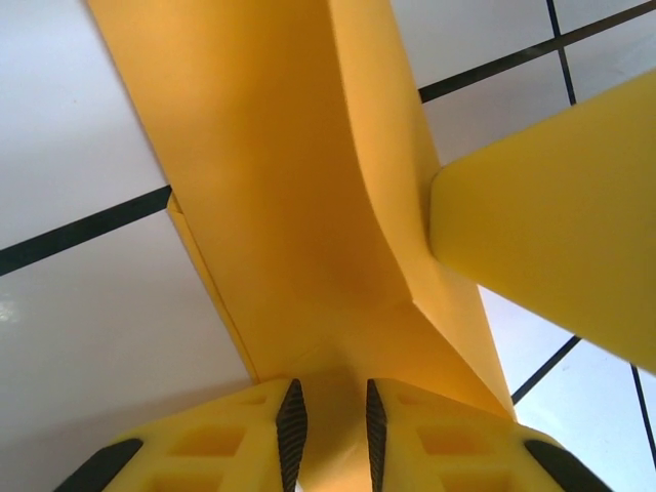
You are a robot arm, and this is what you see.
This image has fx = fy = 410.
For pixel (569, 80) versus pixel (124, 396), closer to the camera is pixel (124, 396).
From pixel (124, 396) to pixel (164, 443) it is 2 centimetres.
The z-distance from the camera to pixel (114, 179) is 8 centimetres.
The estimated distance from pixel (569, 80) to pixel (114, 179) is 15 centimetres.
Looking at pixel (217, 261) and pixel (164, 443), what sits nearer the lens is pixel (164, 443).
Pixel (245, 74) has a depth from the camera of 8 centimetres.
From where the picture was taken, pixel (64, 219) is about 7 centimetres away.
